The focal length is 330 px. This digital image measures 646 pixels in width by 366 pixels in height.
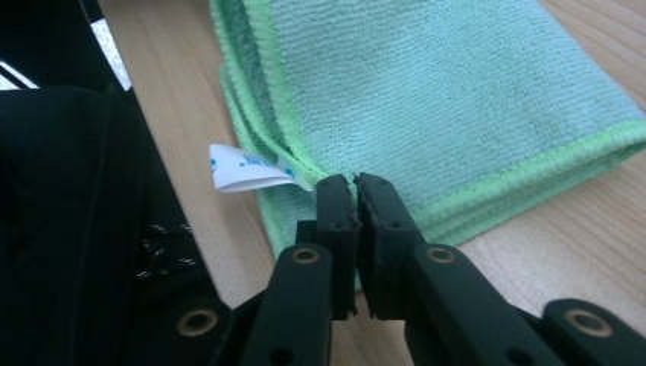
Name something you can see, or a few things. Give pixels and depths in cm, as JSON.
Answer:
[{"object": "white label", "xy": [244, 168], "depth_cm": 10.2}]

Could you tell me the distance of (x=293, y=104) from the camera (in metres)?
0.125

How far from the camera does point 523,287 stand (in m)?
0.106

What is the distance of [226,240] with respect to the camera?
0.433ft

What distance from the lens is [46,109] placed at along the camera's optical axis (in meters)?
0.214

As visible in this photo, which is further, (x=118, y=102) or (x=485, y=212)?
(x=118, y=102)

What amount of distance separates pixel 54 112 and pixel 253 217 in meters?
0.176

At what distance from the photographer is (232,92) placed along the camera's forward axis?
0.155 meters

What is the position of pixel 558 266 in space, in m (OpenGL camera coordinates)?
(0.077, -0.027, -0.107)

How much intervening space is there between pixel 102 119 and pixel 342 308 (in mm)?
209

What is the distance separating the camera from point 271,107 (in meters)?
0.123

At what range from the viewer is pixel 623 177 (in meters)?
0.115

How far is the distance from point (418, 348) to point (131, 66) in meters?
0.208

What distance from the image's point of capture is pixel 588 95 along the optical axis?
0.115 metres

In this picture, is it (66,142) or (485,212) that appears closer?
(485,212)

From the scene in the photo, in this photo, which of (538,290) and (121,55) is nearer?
(538,290)

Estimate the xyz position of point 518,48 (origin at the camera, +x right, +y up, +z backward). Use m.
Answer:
(0.076, 0.052, -0.128)

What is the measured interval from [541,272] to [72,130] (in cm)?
25.5
